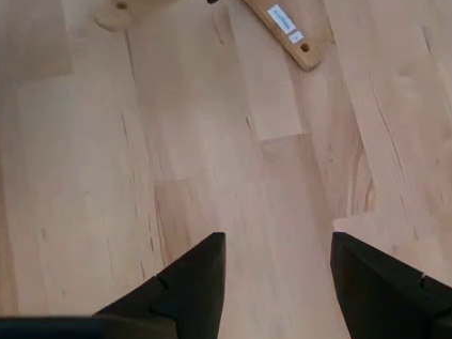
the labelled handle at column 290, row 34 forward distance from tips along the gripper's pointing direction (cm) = 23.6
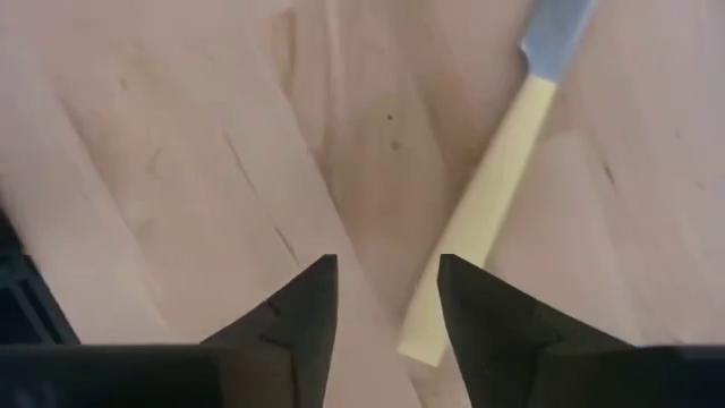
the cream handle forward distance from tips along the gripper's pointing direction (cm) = 3.4
